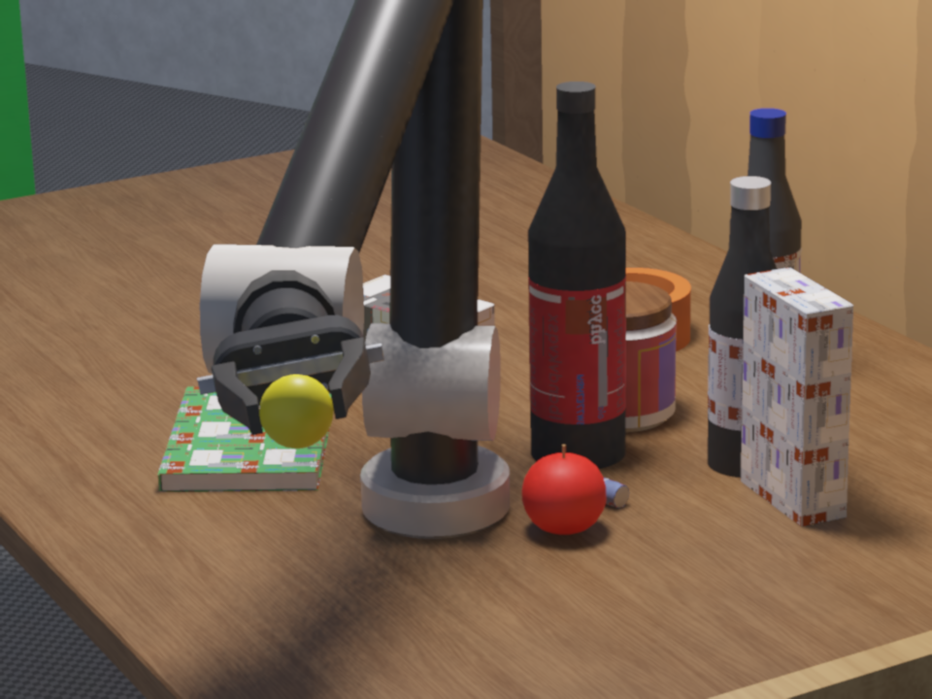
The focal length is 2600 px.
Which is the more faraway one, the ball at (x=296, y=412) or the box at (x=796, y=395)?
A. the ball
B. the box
B
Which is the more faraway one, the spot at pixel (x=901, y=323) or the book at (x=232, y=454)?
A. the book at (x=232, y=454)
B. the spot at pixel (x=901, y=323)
B
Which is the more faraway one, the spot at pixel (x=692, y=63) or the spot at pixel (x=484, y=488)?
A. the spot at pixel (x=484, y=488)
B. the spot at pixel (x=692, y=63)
B
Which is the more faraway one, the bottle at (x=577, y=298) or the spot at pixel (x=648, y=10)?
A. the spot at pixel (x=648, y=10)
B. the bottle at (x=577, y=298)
A
